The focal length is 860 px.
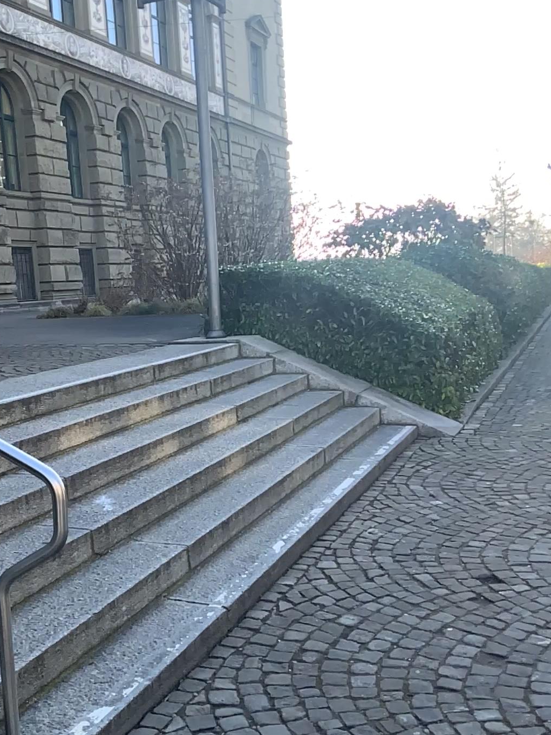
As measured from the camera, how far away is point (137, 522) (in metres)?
4.26

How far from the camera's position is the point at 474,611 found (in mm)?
3770

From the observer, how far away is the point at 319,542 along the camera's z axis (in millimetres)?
4658

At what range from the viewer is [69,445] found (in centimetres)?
471

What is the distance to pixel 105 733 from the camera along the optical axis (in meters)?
2.73

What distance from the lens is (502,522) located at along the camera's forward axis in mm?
4940

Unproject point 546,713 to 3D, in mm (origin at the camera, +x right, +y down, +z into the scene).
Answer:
(908, 1159, 2890)

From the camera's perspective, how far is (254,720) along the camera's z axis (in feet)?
9.48

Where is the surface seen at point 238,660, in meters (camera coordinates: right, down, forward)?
(-0.14, 1.14, 3.32)

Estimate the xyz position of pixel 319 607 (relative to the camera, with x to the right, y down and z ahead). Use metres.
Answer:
(0.20, 1.08, 3.84)

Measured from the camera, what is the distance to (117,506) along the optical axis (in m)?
4.23

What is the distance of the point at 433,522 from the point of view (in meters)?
4.99

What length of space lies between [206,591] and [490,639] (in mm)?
1221
